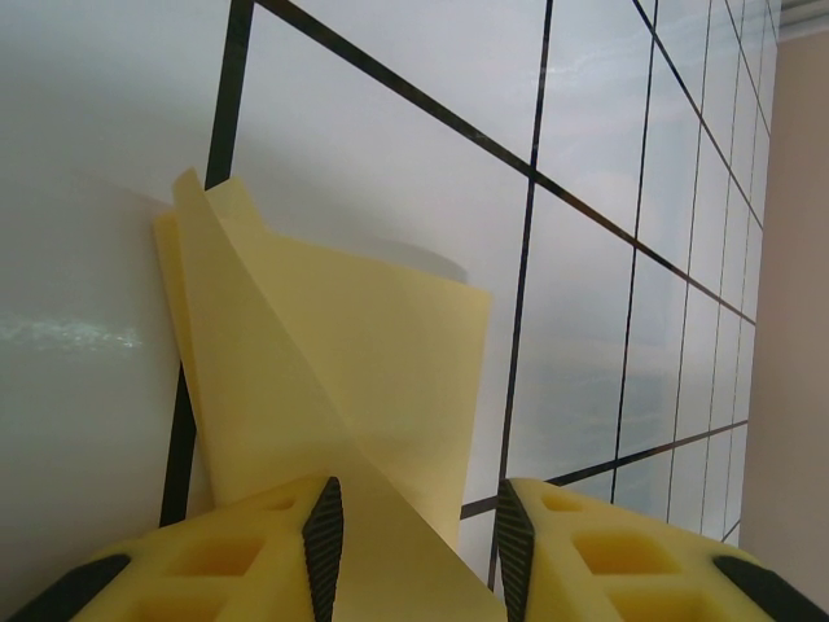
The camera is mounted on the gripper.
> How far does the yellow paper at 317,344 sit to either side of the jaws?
0.8 in left
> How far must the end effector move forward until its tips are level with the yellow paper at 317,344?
0.6 in
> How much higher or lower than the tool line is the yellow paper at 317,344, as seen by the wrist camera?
0.9 in up
